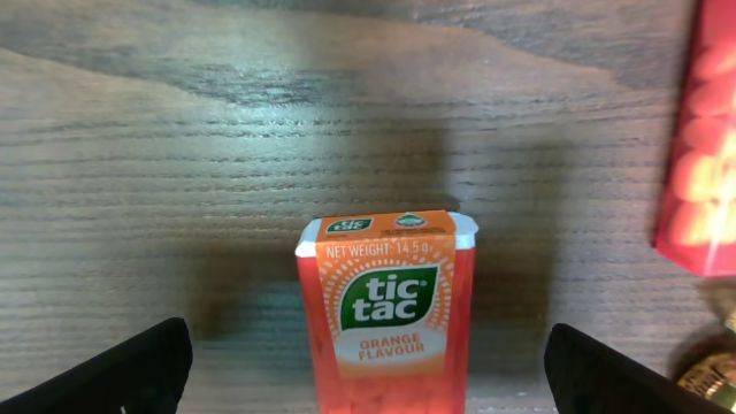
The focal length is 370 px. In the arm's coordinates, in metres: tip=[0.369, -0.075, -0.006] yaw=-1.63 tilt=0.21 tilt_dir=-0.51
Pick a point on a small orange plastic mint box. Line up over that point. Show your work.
Small orange plastic mint box: pixel (385, 311)
Going straight down, the gripper lands at: (360, 345)
Gap right in the picture ≈ 0.005 m
Gap up in the picture ≈ 0.017 m
Picture right, in the arm's axes = (cos(yaw), sin(yaw)) = (cos(-1.63), sin(-1.63)) = (-0.059, -0.998)
Picture up, in the arm's axes = (-sin(yaw), cos(yaw)) = (0.998, -0.059)
Move = gap right · picture right + gap up · picture up = 0.005 · (-0.059, -0.998) + 0.017 · (0.998, -0.059) = (0.017, -0.006) m
Goal = tip + move = (0.369, -0.075) + (0.017, -0.006) = (0.386, -0.081) m
Length of the move = √(0.017² + (-0.006)²) = 0.018 m
Lined up before the move (within 0.02 m)? 0.018 < 0.02, so yes
